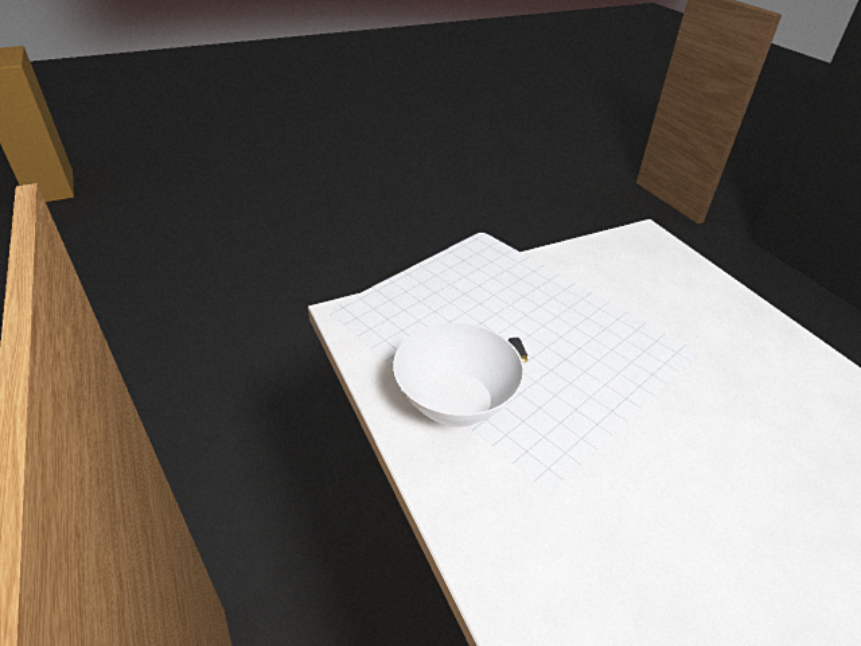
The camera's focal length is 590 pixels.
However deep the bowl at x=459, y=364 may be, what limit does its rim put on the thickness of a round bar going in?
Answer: 15 centimeters
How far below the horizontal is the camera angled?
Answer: 41 deg
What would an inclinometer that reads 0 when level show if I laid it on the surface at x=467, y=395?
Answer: 0 deg
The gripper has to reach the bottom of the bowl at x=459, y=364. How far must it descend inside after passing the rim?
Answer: 6 centimeters
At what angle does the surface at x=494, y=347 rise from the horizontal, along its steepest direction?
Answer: 65 deg
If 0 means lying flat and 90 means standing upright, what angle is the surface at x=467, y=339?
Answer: 64 deg
